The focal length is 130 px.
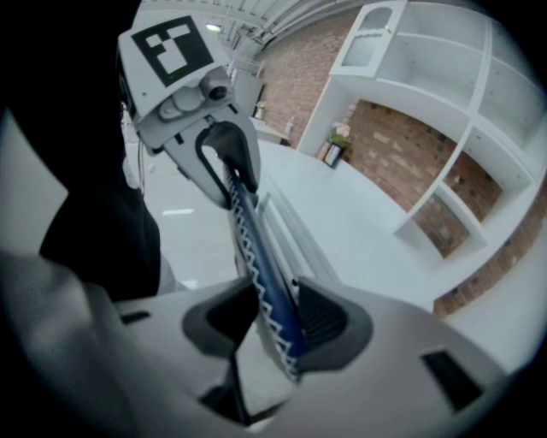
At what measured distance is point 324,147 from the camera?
0.810 metres

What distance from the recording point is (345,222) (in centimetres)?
32.1

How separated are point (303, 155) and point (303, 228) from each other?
0.676 m

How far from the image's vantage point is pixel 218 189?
127mm

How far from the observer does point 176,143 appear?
8.8 cm

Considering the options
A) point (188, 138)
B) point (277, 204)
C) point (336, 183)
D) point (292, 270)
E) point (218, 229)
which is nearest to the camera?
point (188, 138)

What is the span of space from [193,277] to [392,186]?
1342 millimetres

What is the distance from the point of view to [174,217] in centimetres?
93.5

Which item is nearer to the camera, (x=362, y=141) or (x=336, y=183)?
(x=336, y=183)

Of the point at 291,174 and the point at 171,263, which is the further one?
the point at 171,263

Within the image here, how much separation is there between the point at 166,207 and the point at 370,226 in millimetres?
1475

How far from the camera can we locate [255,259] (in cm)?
9.7

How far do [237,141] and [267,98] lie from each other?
245.9cm

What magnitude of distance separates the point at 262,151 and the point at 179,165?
1.652 ft

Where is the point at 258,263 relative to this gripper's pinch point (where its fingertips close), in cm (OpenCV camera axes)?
(-0.9, -1.6, -1.1)

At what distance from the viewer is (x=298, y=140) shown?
1202 mm

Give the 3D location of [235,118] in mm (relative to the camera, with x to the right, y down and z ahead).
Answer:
(-49, -111, 121)

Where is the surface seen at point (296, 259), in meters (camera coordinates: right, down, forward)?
(0.040, 0.100, 0.281)

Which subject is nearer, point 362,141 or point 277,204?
point 277,204

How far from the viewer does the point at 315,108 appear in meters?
0.613

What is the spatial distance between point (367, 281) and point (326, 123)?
90.0cm

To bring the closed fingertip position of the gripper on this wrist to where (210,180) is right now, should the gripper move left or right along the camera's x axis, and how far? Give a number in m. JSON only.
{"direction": "left", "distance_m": 0.063}

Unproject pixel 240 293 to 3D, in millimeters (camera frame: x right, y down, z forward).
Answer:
(-24, 48, 70)

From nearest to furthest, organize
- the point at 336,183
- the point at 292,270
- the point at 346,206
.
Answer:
the point at 292,270, the point at 346,206, the point at 336,183

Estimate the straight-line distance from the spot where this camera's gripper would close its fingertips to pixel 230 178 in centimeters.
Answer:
12.4

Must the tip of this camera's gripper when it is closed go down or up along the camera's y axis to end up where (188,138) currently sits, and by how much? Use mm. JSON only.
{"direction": "up", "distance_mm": 127}

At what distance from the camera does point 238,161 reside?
6.35 inches
